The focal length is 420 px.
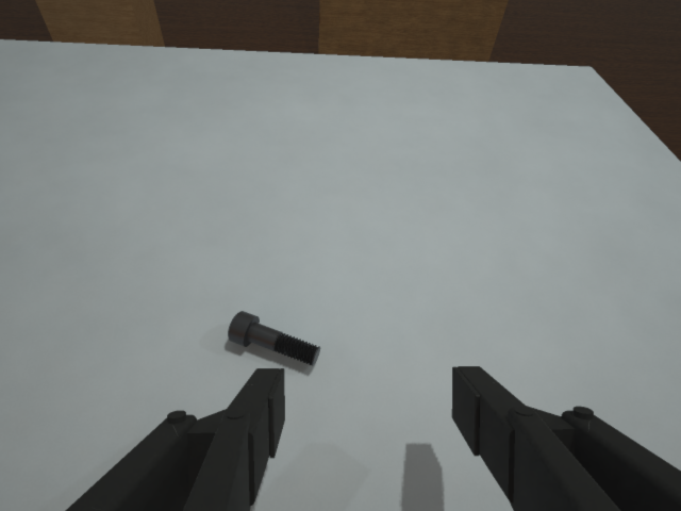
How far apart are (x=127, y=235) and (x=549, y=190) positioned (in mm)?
283

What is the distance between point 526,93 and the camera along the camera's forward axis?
1.291 ft

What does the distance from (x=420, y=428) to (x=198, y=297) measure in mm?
128

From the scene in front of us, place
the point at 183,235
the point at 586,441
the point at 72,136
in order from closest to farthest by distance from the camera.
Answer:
1. the point at 586,441
2. the point at 183,235
3. the point at 72,136

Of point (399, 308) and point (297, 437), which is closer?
point (297, 437)

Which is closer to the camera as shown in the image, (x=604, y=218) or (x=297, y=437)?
(x=297, y=437)

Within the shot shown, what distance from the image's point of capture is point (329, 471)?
6.64 inches

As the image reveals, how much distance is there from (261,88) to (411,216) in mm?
195

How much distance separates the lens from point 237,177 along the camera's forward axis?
287 mm

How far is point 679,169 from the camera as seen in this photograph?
0.325m

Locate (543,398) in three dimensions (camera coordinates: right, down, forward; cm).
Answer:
(9.5, 6.7, 19.5)

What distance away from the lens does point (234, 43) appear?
2394 mm

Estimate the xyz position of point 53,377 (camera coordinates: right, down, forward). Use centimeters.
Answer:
(-12.9, 5.5, 18.7)

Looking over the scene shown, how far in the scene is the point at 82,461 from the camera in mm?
166

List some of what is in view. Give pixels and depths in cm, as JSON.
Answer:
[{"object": "bolt", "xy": [269, 339], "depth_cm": 19.3}]

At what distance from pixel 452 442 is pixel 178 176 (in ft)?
0.765

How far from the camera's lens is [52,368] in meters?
0.190

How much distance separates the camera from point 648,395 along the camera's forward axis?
199 millimetres
